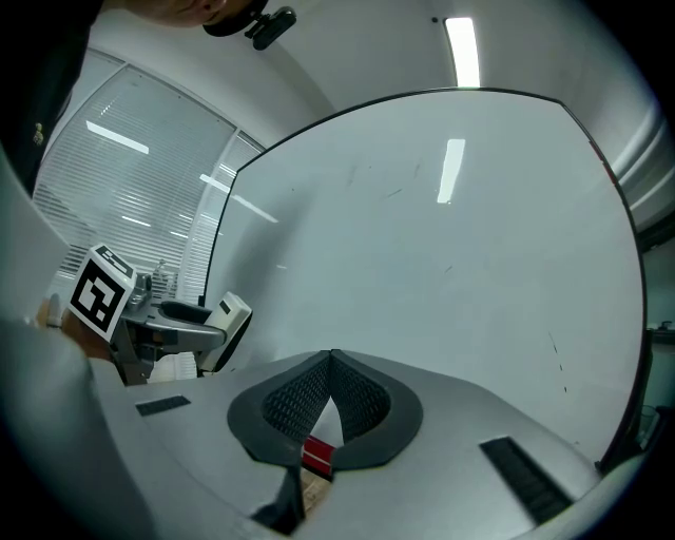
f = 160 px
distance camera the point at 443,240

192 millimeters

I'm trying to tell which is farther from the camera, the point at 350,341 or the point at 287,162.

the point at 287,162

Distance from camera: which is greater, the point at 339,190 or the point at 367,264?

the point at 339,190

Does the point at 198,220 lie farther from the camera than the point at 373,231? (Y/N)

Y

